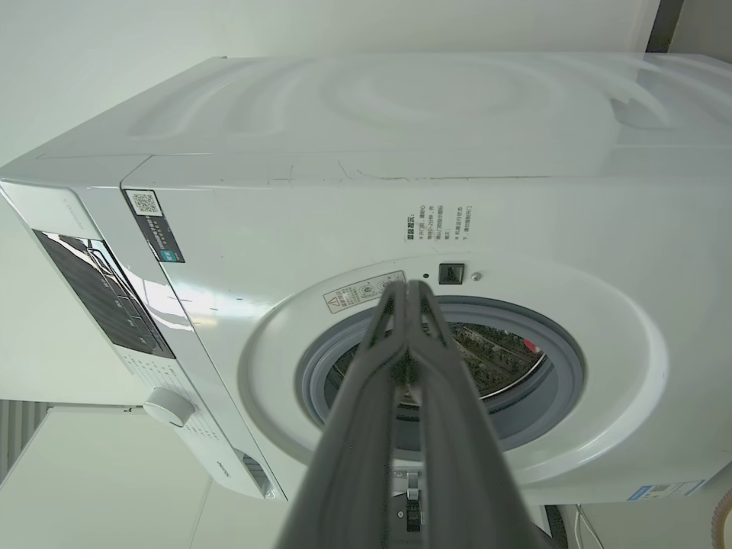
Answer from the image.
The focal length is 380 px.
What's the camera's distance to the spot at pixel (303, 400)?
469 mm
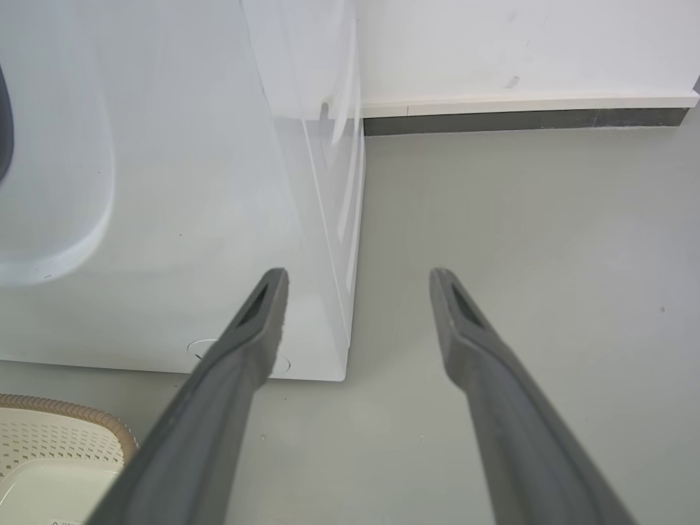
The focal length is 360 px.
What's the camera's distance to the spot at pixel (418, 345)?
490 mm
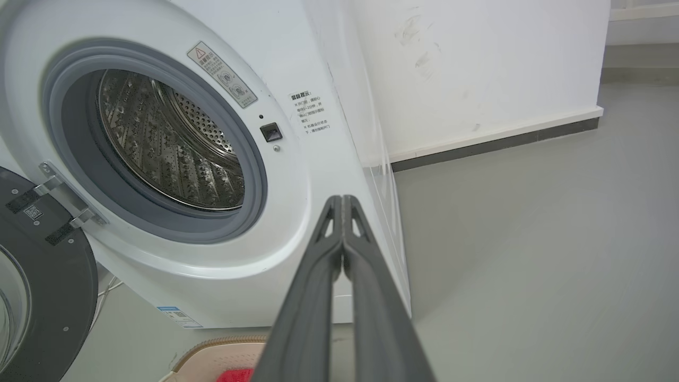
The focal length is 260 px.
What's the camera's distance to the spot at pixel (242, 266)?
501 mm
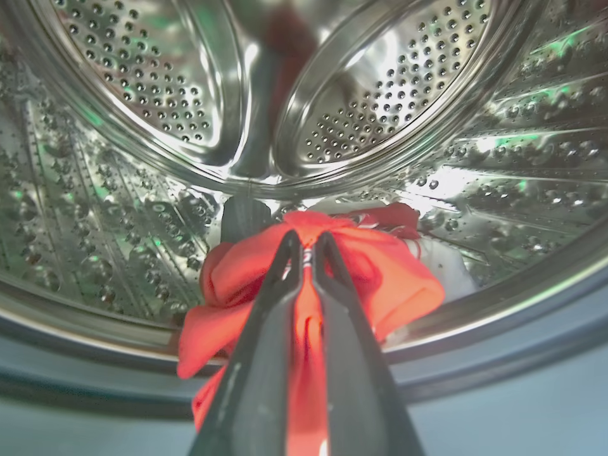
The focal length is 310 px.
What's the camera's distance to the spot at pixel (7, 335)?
126 mm
